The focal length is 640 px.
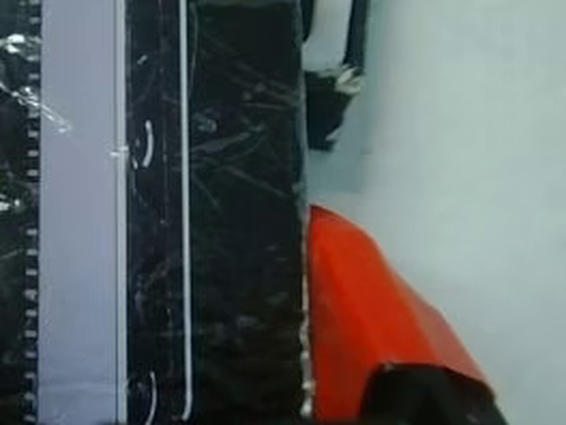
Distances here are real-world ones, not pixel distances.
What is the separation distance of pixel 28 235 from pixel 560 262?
99 millimetres

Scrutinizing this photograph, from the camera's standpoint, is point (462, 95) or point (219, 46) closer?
point (219, 46)

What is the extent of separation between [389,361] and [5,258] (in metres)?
0.06

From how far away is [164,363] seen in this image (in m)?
0.10

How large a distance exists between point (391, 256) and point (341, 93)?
0.106 feet

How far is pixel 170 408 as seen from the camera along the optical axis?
3.72 inches

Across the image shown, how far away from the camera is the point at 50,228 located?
9.9 cm

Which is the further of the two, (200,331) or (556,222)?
(556,222)

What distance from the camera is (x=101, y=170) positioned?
10.3 cm

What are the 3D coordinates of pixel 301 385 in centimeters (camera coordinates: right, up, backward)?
(0.3, -2.6, -9.9)

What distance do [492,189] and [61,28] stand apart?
0.291 feet

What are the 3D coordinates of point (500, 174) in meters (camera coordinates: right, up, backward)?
(0.042, 0.007, -0.145)

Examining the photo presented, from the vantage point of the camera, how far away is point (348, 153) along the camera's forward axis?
0.464 ft

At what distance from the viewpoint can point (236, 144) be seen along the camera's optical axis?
107 millimetres

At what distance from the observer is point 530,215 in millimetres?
141

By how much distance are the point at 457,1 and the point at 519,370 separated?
8.4cm

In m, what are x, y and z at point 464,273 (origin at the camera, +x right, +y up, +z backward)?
(0.033, -0.012, -0.133)

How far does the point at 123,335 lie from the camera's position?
0.316 ft

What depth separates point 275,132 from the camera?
0.357ft

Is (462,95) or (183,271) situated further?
(462,95)

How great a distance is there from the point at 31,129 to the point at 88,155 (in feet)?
0.04
